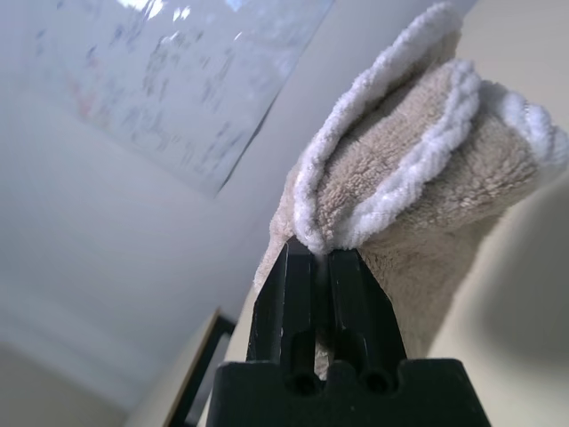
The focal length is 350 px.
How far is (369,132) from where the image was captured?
11.7 cm

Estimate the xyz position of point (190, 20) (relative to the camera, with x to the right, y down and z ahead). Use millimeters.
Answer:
(-283, -613, 1108)

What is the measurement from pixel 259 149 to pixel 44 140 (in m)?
0.929

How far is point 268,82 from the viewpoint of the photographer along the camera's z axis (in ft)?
3.817

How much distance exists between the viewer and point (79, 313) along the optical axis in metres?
2.024

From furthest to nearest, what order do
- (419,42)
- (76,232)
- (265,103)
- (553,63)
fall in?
1. (76,232)
2. (265,103)
3. (553,63)
4. (419,42)

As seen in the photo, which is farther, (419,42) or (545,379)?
(545,379)

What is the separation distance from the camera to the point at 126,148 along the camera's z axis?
141.4 centimetres

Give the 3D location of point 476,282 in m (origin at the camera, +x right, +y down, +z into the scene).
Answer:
(0.161, 0.056, 0.287)

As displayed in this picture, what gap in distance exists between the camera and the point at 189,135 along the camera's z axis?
133.2cm

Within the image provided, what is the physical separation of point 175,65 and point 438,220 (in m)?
1.263

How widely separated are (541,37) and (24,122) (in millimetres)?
1709

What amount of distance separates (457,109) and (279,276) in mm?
75

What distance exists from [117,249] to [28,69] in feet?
2.774

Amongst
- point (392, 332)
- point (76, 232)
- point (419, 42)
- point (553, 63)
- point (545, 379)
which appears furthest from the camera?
point (76, 232)

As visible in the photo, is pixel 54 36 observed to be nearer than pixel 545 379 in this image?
No

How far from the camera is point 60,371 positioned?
2.231 metres

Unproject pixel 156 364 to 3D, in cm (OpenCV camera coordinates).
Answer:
(-75.8, 92.8, 216.0)

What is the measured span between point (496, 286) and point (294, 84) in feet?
3.316

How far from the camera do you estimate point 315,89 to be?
3.755ft

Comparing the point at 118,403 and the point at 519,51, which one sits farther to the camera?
the point at 118,403

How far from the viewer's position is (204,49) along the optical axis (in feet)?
3.765

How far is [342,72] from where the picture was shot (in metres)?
1.100
